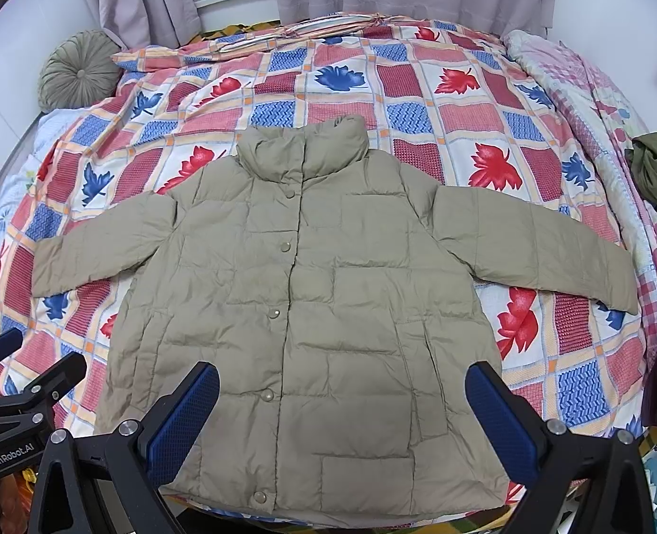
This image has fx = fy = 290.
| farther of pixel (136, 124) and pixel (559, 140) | Pixel (136, 124). |
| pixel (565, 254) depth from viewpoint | 35.6 centimetres. |
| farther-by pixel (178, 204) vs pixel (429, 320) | 11.7 centimetres. |
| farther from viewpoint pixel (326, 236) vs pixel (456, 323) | Pixel (326, 236). |
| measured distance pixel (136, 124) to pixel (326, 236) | 64.6 centimetres. |
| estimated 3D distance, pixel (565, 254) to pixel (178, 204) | 66.3 centimetres. |
